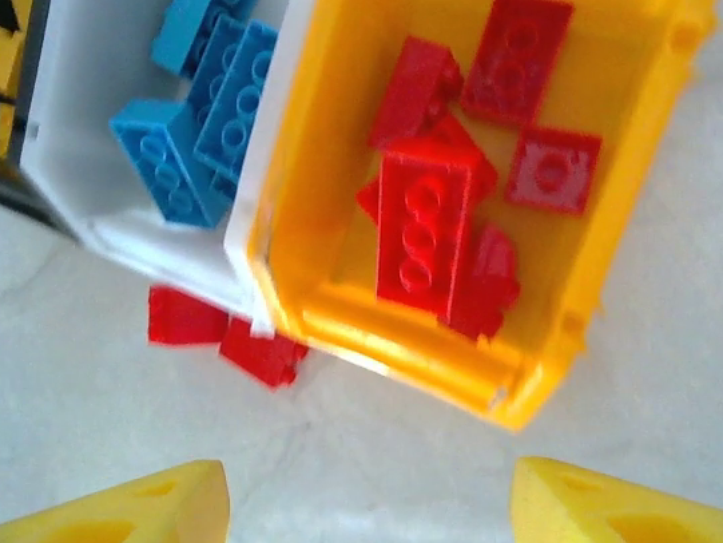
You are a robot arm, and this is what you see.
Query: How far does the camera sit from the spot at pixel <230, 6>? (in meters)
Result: Around 0.260 meters
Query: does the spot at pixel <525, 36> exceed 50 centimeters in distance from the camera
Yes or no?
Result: No
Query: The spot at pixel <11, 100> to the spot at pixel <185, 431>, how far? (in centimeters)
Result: Around 22.4 centimeters
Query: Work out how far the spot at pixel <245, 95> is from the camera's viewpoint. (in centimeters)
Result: Around 22.8 centimeters
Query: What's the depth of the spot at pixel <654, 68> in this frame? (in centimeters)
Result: Around 15.4 centimeters
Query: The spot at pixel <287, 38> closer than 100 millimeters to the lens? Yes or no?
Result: No
